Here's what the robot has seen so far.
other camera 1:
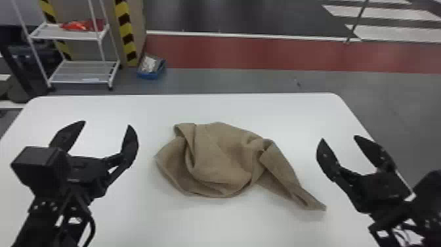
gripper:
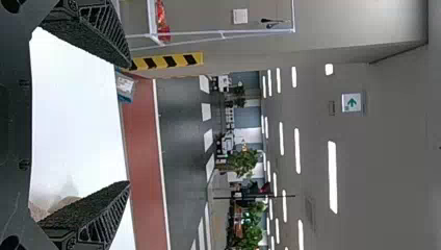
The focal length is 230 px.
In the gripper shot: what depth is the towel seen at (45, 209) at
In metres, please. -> Depth: 0.33 metres.
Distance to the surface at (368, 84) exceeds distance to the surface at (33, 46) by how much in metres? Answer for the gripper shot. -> Estimated 2.41 metres.
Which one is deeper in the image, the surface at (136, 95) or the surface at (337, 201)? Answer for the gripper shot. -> Probably the surface at (337, 201).
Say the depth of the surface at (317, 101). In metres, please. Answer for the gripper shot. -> I'd estimate 4.61 metres.
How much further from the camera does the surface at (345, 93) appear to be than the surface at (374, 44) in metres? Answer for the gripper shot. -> Close to 1.48 metres.
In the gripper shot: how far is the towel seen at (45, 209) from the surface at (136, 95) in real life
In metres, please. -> Approximately 2.32 metres.
